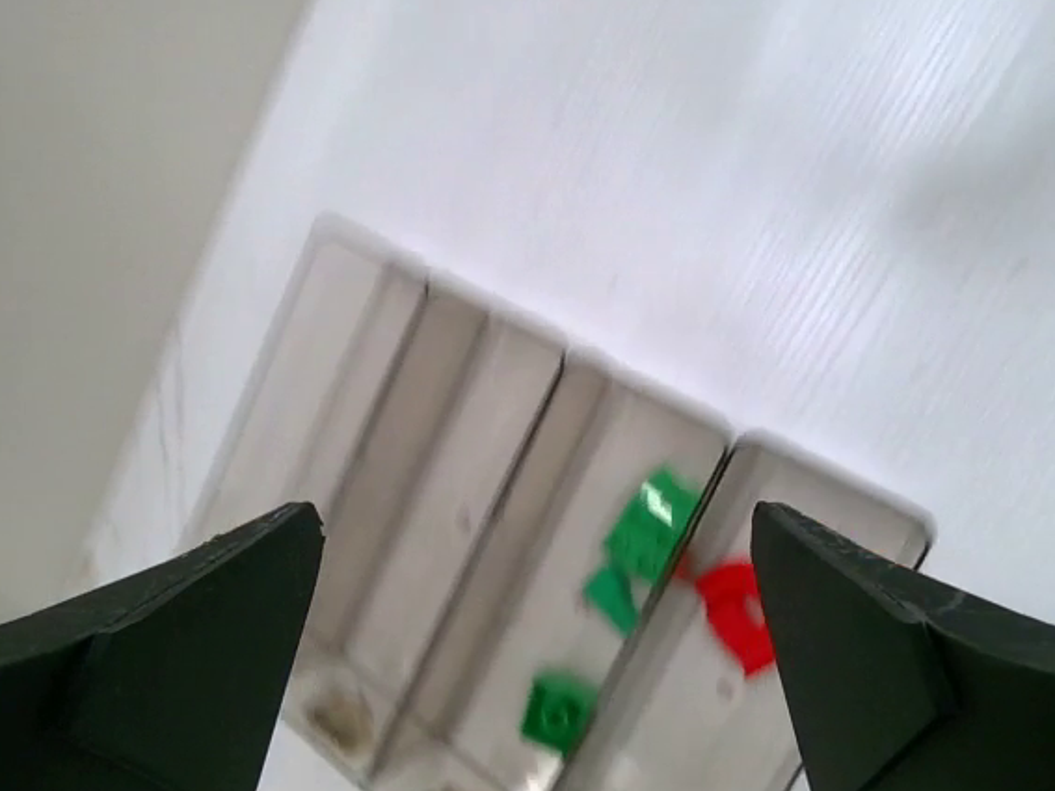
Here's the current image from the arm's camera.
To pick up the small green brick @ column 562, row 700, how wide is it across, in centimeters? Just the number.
3.0
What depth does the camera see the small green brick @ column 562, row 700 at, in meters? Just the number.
0.344
